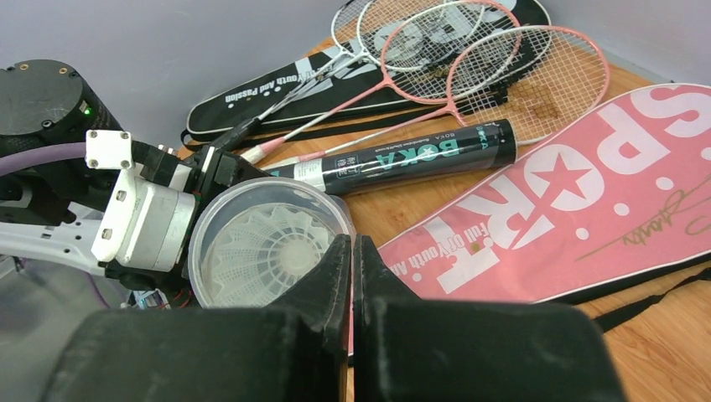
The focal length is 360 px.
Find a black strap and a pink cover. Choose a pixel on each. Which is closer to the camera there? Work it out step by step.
Black strap: at (628, 311), depth ≈ 41.8 cm
Pink cover: at (589, 215), depth ≈ 47.0 cm
Depths: 41.8 < 47.0
Answer: black strap
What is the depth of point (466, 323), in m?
0.033
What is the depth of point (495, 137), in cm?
48.8
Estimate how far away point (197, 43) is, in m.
0.654
